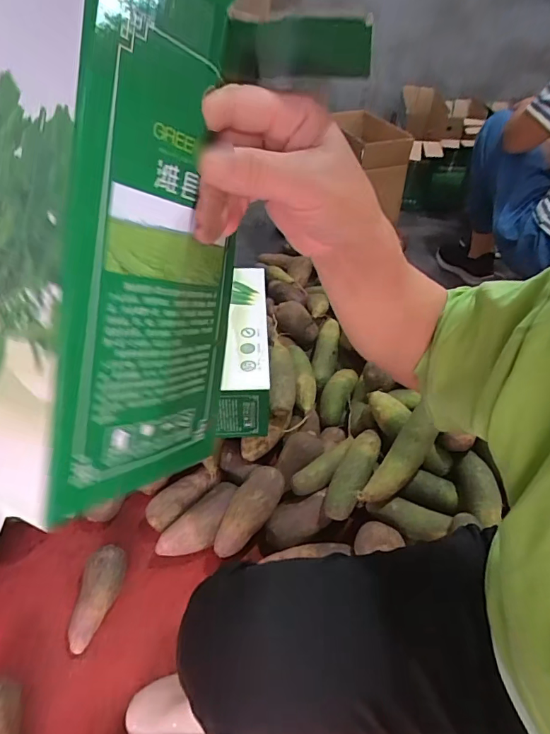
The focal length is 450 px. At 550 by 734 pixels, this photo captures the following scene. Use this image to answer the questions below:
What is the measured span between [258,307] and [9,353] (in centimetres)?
71.1

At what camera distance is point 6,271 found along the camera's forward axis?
0.701 feet

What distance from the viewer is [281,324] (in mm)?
1080

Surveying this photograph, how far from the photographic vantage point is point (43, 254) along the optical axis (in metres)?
0.199

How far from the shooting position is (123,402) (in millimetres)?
234

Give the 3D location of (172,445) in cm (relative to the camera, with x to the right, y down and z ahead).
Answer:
(-6.4, 4.9, 28.2)

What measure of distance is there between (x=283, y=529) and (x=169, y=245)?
65.4 centimetres

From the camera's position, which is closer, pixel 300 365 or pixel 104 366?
pixel 104 366

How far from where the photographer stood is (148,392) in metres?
0.247

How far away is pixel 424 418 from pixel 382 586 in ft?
1.403

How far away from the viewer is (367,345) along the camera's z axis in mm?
384

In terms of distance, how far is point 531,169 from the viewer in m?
1.170

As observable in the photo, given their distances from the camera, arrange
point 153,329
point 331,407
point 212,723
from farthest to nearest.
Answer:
point 331,407
point 212,723
point 153,329

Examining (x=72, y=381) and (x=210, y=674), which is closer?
(x=72, y=381)

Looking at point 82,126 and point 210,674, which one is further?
point 210,674

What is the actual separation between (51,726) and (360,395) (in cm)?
74.5

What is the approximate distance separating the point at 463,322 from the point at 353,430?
61.1cm

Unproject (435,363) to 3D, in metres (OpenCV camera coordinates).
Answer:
(0.130, -0.003, 0.364)

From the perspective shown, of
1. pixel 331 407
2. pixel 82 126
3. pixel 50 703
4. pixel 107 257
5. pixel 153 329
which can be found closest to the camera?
pixel 82 126

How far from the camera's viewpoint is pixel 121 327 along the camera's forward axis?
0.222m

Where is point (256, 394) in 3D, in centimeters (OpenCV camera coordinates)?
(-3.2, 4.8, 77.0)

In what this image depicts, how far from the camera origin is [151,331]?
0.779 feet

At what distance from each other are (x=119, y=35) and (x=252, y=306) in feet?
2.356
